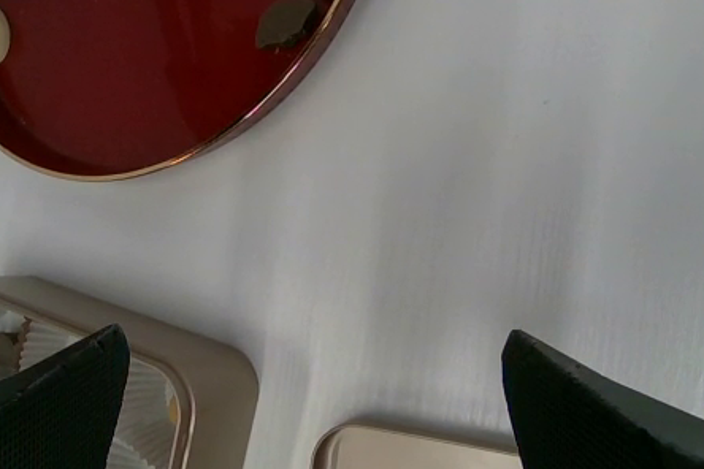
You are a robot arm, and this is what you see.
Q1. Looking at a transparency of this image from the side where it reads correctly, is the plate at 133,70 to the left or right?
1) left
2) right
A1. 1)

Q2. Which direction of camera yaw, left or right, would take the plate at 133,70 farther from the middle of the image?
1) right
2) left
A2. 1)

